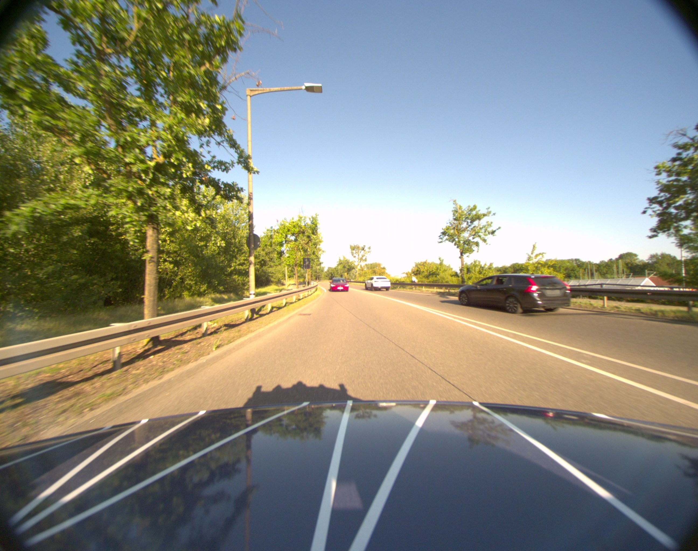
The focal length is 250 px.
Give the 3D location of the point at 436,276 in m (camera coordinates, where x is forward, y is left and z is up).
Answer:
(31.10, -10.91, 0.24)

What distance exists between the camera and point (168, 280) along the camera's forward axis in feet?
43.1

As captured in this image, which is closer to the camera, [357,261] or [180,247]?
[180,247]

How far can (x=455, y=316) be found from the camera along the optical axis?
31.0 ft

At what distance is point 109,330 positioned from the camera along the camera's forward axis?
7.27 meters

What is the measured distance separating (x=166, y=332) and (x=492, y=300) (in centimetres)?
1041

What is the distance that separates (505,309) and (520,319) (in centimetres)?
68

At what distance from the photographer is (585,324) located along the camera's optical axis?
7.51 metres

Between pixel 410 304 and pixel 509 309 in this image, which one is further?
pixel 410 304

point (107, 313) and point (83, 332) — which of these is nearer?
point (83, 332)

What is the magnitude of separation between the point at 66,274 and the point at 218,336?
6.45 m

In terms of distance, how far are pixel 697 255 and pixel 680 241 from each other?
897 millimetres

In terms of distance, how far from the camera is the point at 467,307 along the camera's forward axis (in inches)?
474

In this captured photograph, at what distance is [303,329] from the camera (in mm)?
7860

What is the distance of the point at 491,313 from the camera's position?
991cm

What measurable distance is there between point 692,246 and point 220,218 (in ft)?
70.6

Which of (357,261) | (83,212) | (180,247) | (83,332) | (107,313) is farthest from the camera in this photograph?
(357,261)

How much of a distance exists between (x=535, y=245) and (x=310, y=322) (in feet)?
56.4

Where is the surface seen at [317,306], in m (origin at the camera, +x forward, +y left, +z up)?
(13.85, 1.86, -1.58)

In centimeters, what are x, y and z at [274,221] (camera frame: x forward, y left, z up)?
(1634, 504, 377)

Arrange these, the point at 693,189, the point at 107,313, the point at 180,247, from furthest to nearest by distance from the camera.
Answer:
the point at 180,247
the point at 107,313
the point at 693,189

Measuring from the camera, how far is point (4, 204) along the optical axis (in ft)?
21.7

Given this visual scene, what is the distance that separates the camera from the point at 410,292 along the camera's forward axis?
23.5 m
